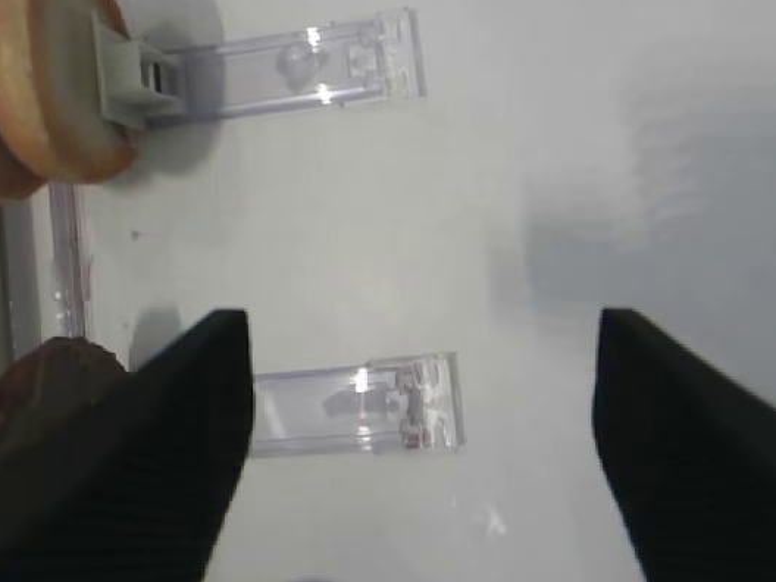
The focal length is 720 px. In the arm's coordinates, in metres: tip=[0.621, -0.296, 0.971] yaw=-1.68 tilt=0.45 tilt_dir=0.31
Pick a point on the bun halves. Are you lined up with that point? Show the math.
Bun halves: pixel (31, 62)
Where the gripper would land: (500, 281)
Offset right in the image: about -0.144 m
Offset up in the image: about 0.074 m
Image right, in the arm's axes = (cos(yaw), sin(yaw)) = (cos(-1.68), sin(-1.68)) = (-0.109, -0.994)
Image up, in the arm's axes = (-sin(yaw), cos(yaw)) = (0.994, -0.109)
Move = offset right * image right + offset up * image up = -0.144 * (-0.109, -0.994) + 0.074 * (0.994, -0.109) = (0.089, 0.135) m
Goal = tip + move = (0.621, -0.296) + (0.089, 0.135) = (0.710, -0.161) m
Length of the move = sqrt(0.089^2 + 0.135^2) = 0.162 m
Lined up (within 0.02 m)? 0.162 >= 0.02, so no
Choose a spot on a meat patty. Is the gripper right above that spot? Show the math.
Meat patty: pixel (38, 393)
Where the gripper would land: (500, 281)
Offset right in the image: about -0.156 m
Offset up in the image: about -0.037 m
Image right, in the arm's axes = (cos(yaw), sin(yaw)) = (cos(-1.68), sin(-1.68)) = (-0.109, -0.994)
Image up, in the arm's axes = (-sin(yaw), cos(yaw)) = (0.994, -0.109)
Move = offset right * image right + offset up * image up = -0.156 * (-0.109, -0.994) + (-0.037) * (0.994, -0.109) = (-0.020, 0.159) m
Goal = tip + move = (0.621, -0.296) + (-0.020, 0.159) = (0.601, -0.137) m
Length of the move = sqrt((-0.020)^2 + 0.159^2) = 0.160 m
Lined up (within 0.02 m)? 0.160 >= 0.02, so no
